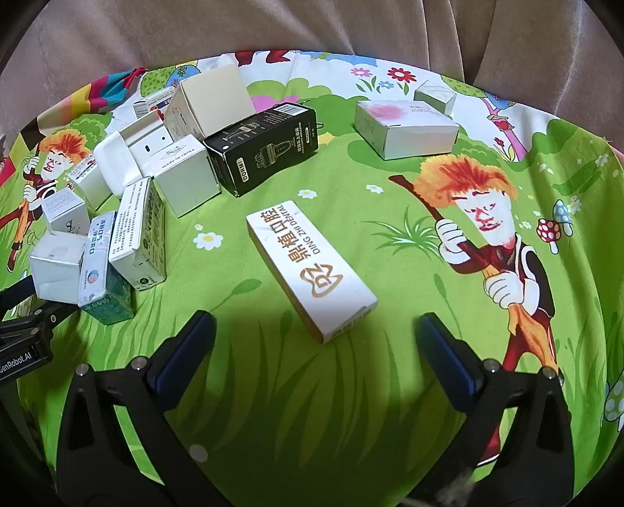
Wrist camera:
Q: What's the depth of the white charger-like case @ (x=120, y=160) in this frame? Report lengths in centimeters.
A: Somewhere near 15.5 centimeters.
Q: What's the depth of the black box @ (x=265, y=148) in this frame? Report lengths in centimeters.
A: Somewhere near 15.6 centimeters.
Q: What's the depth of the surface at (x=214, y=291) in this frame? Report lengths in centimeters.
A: Somewhere near 12.1 centimeters.
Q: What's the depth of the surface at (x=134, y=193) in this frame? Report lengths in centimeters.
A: Somewhere near 12.6 centimeters.
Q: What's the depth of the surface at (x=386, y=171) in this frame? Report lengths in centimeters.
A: Somewhere near 18.5 centimeters.
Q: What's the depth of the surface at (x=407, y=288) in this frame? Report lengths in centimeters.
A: Somewhere near 12.3 centimeters.
